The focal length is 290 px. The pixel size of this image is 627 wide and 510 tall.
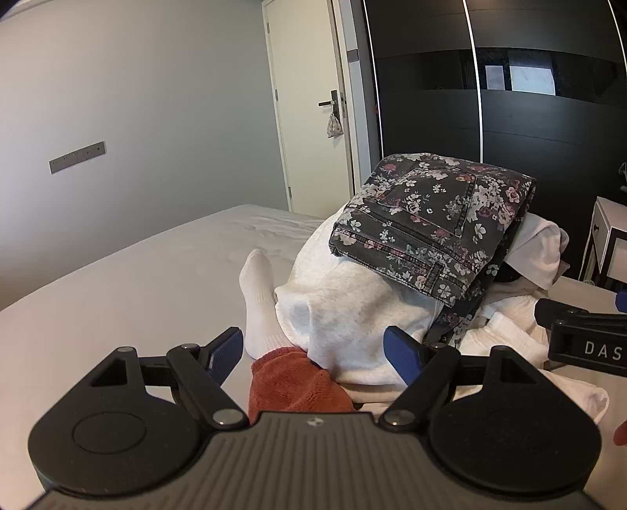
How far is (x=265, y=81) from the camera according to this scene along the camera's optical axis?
6.512 ft

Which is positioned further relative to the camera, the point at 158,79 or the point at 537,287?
the point at 158,79

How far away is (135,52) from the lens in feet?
4.293

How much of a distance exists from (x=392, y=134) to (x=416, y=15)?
37.10 inches

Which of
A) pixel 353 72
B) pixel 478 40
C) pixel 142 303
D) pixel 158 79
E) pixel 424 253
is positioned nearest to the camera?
pixel 424 253

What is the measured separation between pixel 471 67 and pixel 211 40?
1813mm

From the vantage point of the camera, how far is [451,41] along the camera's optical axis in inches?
52.22

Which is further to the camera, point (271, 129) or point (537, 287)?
point (271, 129)

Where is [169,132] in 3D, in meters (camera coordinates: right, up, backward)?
(-1.019, 0.843, -1.686)

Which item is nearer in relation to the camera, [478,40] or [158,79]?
[478,40]

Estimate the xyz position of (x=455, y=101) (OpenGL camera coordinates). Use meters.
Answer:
(0.900, 0.991, -1.534)

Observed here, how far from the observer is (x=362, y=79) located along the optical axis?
6.060 feet

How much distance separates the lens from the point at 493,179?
294 mm

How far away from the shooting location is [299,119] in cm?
222.6

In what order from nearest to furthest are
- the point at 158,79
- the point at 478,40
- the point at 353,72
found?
the point at 478,40 → the point at 158,79 → the point at 353,72

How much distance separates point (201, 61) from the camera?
1624mm

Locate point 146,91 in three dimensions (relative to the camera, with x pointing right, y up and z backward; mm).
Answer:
(-1151, 1101, -1478)

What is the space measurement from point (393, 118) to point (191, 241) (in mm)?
1677

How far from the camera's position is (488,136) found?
1494 mm

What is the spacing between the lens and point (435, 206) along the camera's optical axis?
12.10 inches

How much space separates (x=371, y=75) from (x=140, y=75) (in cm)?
165.9

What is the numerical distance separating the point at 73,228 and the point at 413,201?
6.882 feet

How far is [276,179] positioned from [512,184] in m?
2.210
